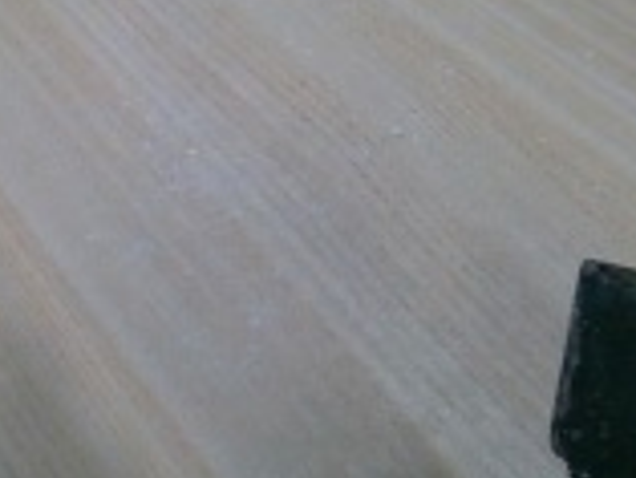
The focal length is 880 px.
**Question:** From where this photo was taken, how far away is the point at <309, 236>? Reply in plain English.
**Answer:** I'd say 14.8 centimeters.

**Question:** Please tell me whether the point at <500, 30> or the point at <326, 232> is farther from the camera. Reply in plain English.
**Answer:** The point at <500, 30> is the more distant one.

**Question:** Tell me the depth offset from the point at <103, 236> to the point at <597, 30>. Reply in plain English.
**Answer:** My estimate is 3.2 centimeters.

